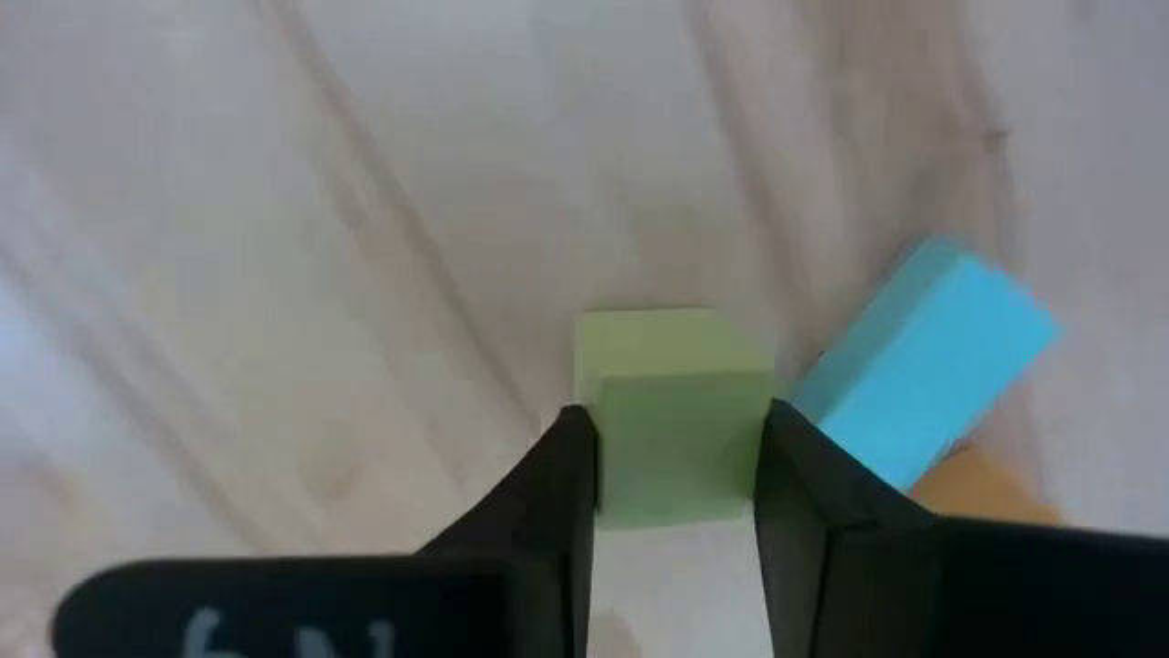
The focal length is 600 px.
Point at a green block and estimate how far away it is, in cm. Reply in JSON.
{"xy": [676, 381], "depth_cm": 9.5}
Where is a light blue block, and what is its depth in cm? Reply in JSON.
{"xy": [952, 331], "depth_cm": 11.8}
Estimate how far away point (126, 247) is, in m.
0.114
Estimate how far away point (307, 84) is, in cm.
10.5
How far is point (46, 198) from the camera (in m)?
0.109
